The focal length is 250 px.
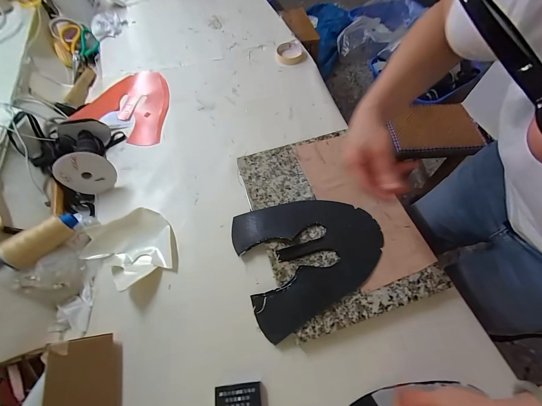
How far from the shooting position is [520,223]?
1.215 ft

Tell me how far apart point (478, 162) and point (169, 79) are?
0.787 m

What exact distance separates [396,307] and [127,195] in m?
0.559

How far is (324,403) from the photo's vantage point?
1.189 ft

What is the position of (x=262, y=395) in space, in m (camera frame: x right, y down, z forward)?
(-0.013, 0.278, 0.356)

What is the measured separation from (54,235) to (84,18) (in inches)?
35.12

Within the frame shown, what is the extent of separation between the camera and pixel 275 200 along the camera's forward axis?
0.496 meters

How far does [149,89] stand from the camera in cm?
67.6

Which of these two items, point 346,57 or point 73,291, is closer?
point 73,291

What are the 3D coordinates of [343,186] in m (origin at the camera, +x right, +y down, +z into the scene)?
(0.149, -0.034, 0.509)

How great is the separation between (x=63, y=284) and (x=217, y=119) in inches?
18.47

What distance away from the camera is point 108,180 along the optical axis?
20.37 inches

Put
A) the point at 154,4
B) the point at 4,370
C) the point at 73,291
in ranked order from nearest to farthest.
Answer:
the point at 4,370
the point at 73,291
the point at 154,4

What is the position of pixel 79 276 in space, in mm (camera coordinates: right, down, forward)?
(-354, 135, 457)

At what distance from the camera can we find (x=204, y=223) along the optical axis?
1.645 feet

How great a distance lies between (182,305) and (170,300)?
0.073 feet

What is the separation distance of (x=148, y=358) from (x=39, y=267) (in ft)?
0.801

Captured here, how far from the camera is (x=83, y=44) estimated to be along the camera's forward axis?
79.9 cm

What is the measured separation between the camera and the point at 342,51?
6.001 ft

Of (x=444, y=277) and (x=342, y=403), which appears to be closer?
(x=342, y=403)

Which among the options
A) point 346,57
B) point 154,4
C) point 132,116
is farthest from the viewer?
point 346,57

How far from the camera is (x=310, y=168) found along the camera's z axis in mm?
528
